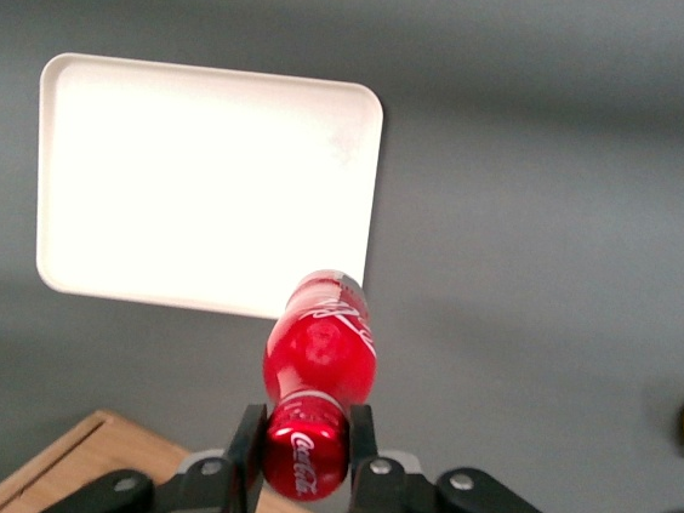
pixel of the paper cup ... no paper cup in this image
coke bottle in view ... yes
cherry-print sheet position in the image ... not in the image
